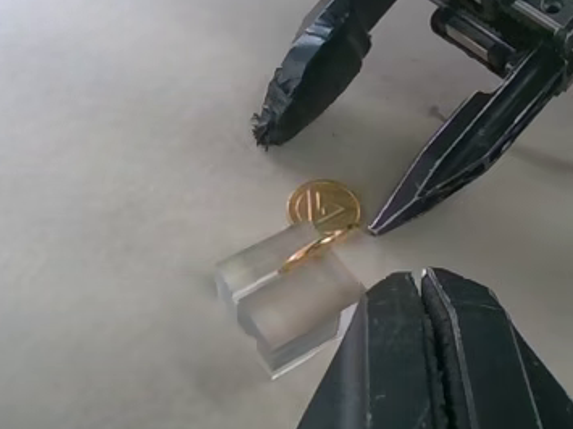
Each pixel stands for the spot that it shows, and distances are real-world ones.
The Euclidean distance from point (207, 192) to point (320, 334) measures 6.3 cm.
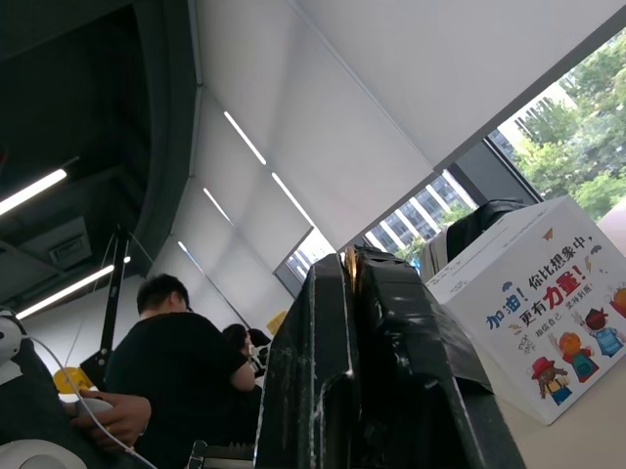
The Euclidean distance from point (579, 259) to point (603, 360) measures 9.6 cm.
